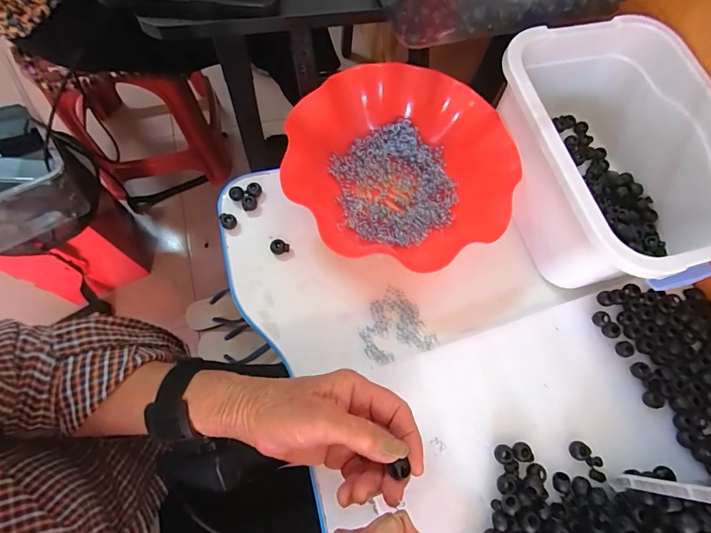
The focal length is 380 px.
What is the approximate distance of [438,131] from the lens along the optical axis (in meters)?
0.433

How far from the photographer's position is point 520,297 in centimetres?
40.1

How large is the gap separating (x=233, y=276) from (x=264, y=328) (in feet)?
0.209

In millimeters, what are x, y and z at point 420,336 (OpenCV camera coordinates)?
(63, 68, 376)

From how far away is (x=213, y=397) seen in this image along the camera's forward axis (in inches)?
11.45

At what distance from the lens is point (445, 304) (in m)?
0.393

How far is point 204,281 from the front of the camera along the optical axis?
104.2 cm

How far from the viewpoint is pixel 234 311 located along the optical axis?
1022 mm

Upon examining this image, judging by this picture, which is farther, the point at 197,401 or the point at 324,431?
the point at 197,401

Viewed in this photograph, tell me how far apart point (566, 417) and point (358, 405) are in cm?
20.7

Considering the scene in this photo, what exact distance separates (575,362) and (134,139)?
4.316ft

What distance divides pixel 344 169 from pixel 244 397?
0.848 feet

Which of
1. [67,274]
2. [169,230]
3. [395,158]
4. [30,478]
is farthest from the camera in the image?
[169,230]

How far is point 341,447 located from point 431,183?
281mm

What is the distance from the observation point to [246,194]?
1.334 feet

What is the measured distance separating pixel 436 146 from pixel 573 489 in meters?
0.358

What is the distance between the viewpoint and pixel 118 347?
320 millimetres

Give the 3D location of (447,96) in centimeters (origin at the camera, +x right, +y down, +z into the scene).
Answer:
(10.1, -18.7, 42.2)

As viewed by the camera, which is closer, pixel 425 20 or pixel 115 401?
pixel 115 401

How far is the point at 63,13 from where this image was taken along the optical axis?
642mm

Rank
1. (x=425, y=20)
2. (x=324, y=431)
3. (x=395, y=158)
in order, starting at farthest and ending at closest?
1. (x=395, y=158)
2. (x=425, y=20)
3. (x=324, y=431)

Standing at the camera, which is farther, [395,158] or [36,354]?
[395,158]

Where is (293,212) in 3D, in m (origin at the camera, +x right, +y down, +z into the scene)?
(-0.066, -0.058, 0.409)
